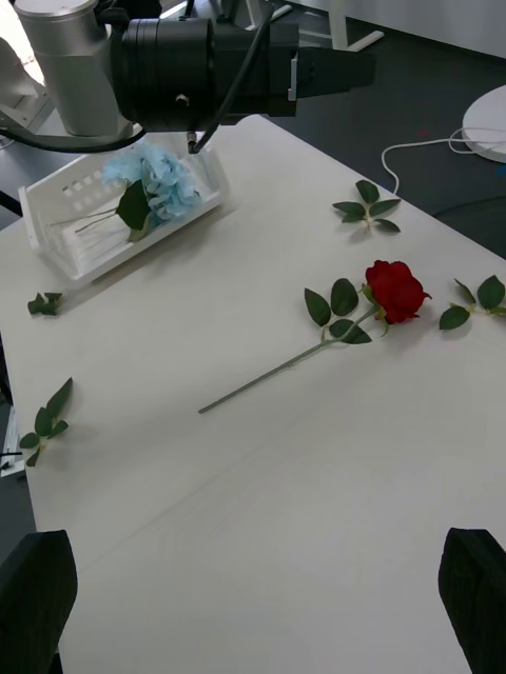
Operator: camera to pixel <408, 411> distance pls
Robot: 48.9 centimetres
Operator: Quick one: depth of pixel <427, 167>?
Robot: 180.6 centimetres
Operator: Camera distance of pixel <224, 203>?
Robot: 82.6 centimetres
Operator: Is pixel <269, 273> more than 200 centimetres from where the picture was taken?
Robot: no
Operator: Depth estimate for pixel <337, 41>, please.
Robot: 249.9 centimetres
